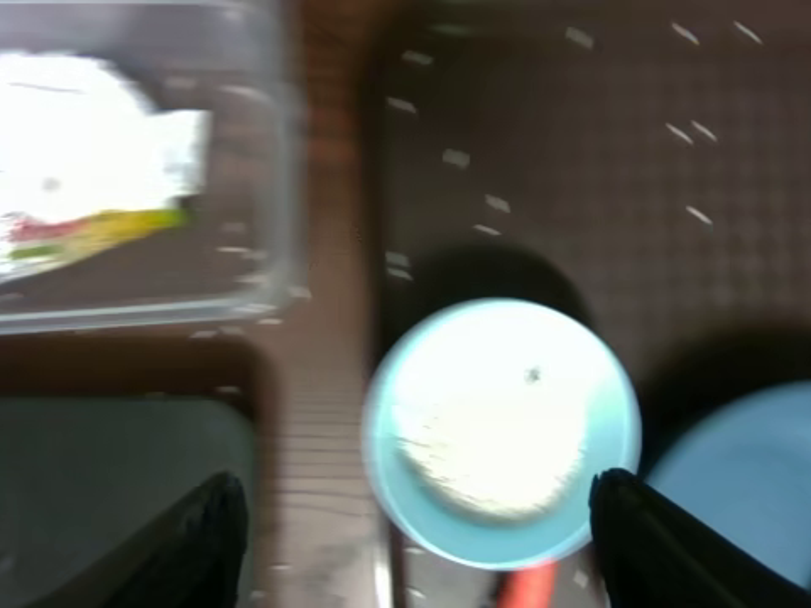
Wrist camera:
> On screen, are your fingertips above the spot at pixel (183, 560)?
Yes
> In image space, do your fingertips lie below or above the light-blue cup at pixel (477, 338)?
Below
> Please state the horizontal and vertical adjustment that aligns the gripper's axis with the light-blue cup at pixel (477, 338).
Right: 0.029m and down: 0.060m
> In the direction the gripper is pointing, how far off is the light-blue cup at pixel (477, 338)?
0.163m
